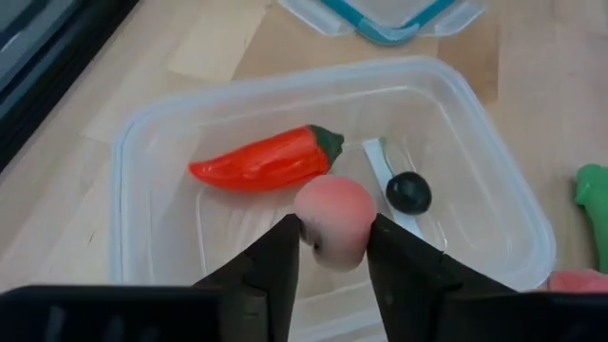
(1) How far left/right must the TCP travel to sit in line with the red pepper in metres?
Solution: left: 0.034
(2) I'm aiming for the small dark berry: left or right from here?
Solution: right
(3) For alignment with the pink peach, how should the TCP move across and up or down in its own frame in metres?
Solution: left: 0.001; up: 0.008
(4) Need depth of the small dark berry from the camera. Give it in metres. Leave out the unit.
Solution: 0.165
